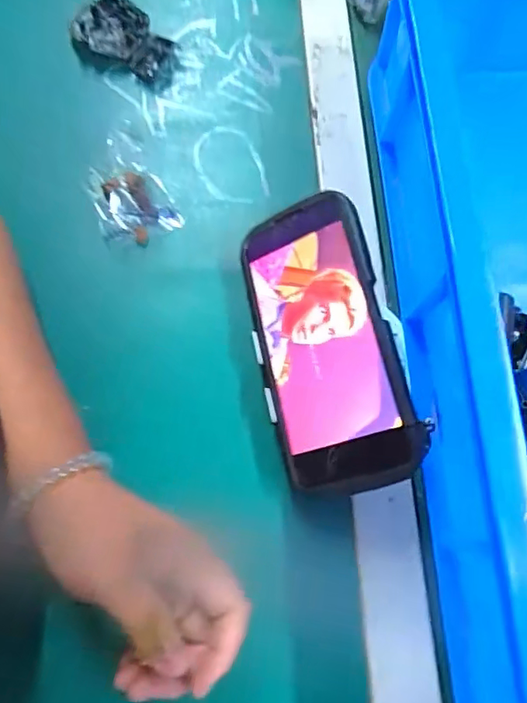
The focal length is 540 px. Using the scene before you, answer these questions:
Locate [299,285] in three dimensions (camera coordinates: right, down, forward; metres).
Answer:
(0.023, -0.042, 0.329)

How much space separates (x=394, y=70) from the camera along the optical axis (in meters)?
0.41

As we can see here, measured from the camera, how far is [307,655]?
1.079ft

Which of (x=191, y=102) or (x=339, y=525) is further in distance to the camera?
(x=191, y=102)

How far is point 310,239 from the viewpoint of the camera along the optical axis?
32.4 cm

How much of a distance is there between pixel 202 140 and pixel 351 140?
11.5 cm

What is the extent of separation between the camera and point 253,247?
13.72 inches

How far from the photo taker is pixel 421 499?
1.152 ft

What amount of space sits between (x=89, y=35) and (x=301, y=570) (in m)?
0.43

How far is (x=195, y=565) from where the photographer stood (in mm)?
269

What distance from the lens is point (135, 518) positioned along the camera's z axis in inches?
10.90

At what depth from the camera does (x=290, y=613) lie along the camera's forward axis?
1.105 feet

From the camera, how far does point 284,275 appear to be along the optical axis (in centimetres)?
33.4

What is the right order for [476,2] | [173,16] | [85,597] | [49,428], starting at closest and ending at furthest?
[85,597] < [49,428] < [476,2] < [173,16]

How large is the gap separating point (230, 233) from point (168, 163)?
76 millimetres

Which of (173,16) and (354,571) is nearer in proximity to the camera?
(354,571)

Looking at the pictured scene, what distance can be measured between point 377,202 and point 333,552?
0.819 ft

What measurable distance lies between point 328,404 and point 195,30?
1.064ft

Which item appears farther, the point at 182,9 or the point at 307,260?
the point at 182,9

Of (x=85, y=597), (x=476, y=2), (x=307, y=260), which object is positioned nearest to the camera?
(x=85, y=597)

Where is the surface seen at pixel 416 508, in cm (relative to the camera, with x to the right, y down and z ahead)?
(9.9, 10.0, 35.1)

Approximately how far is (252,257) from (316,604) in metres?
0.22

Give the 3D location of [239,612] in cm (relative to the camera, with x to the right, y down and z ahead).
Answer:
(-1.1, 12.7, 27.5)
